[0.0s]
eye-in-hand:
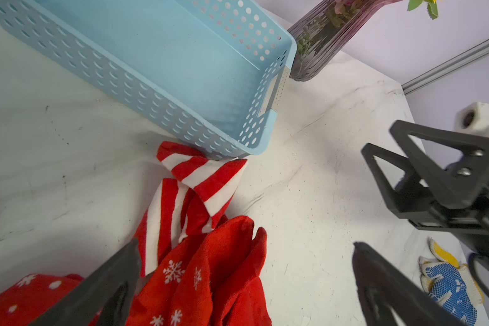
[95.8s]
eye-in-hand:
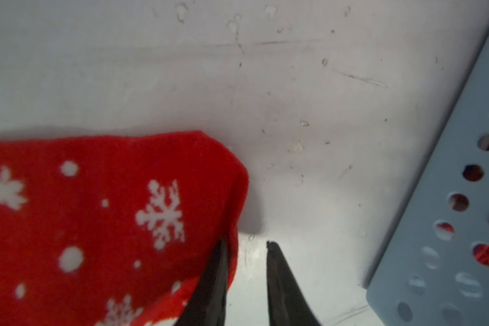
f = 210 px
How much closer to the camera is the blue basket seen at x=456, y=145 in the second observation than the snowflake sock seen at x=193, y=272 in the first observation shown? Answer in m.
0.079 m
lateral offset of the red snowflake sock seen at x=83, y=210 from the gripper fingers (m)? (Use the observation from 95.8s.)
Left 0.057 m
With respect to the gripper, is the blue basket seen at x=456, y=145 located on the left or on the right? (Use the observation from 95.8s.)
Right
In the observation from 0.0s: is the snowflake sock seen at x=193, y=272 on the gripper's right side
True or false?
False
